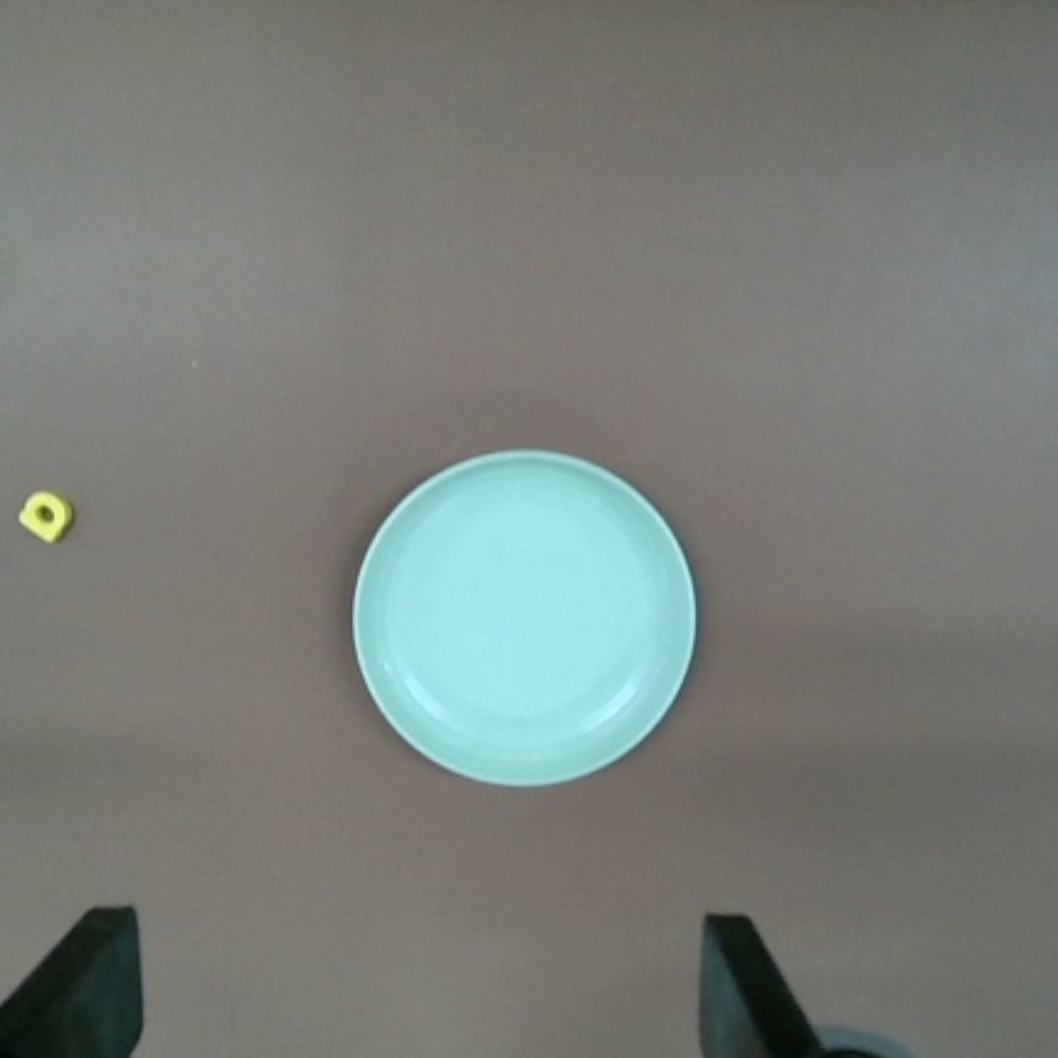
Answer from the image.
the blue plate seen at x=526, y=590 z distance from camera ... 57 cm
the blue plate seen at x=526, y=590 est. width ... 20 cm
